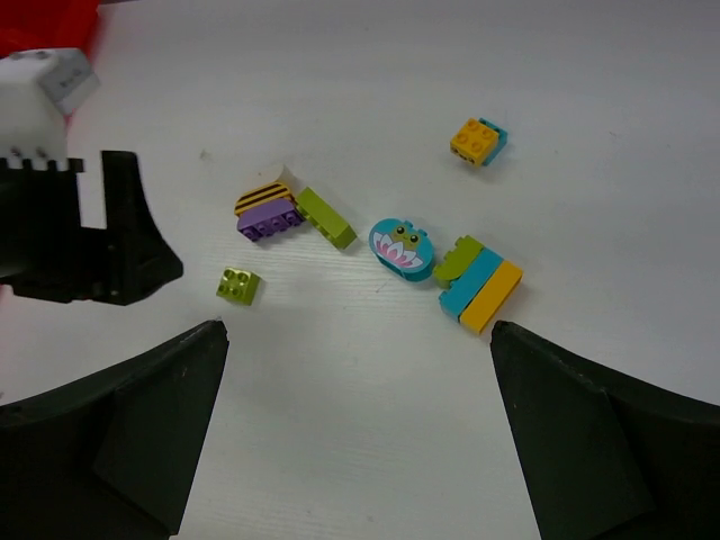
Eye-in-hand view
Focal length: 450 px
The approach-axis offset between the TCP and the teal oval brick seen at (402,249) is 190 millimetres.
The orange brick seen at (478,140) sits 306 millimetres from the gripper's fingertips.
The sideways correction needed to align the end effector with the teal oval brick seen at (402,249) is 39 millimetres right.
